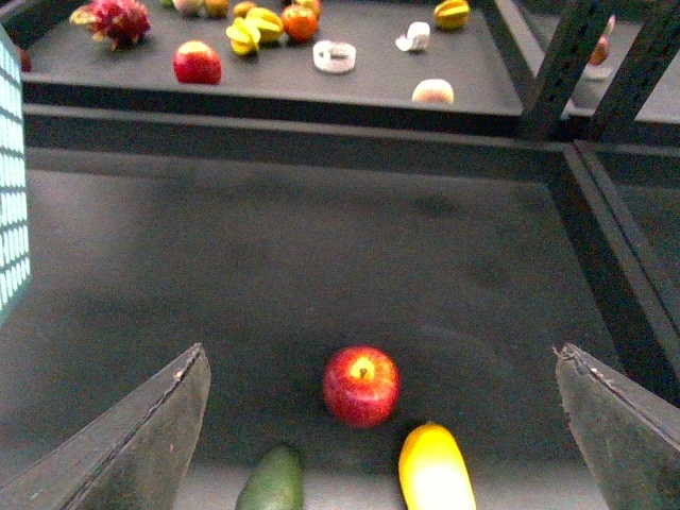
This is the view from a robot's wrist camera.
### If the picture were flipped upside down, would the red apple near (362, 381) be below the dark green fruit near (272, 488)?
yes

### If the gripper sweeps from the far left of the camera view to the far right, does it pass the dark green fruit near (272, 488) after or before passing its current position?
before

### In top-left-origin pixel coordinates, is the y of the dark green fruit near (272, 488) minus the y of the red apple positive or negative?
positive

